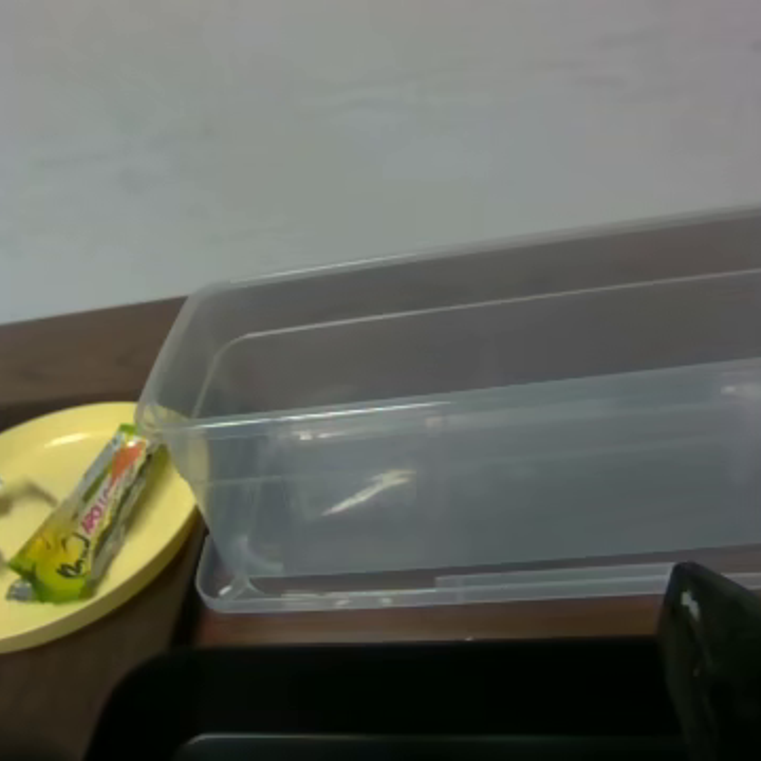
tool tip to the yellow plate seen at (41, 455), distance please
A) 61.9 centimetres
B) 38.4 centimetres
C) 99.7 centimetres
B)
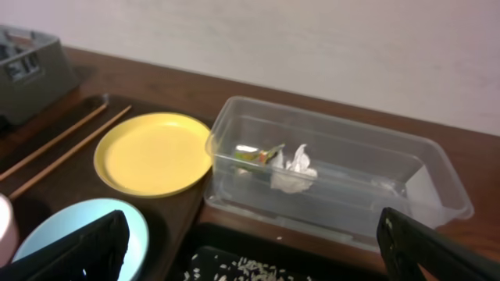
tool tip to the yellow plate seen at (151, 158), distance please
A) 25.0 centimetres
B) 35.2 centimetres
B)
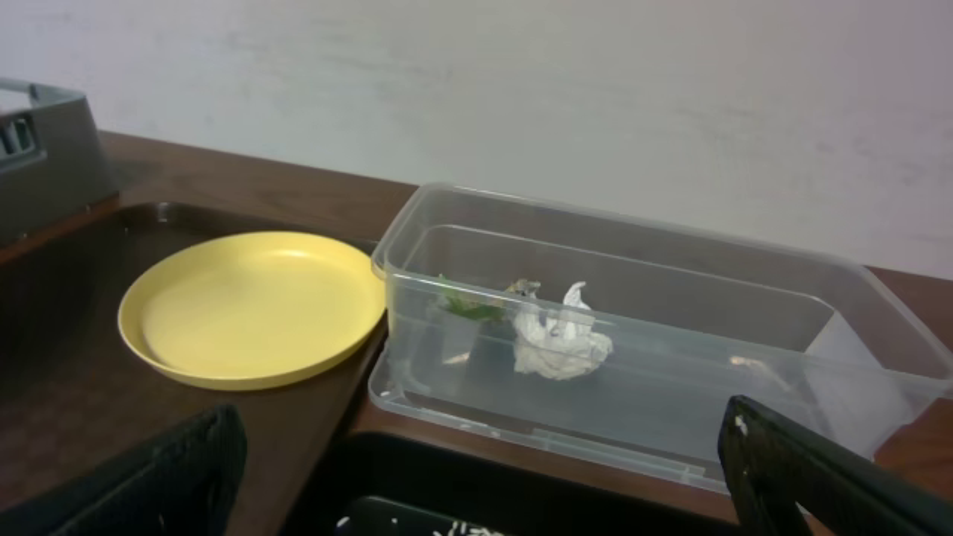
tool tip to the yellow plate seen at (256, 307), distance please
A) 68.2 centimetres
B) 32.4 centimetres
B)
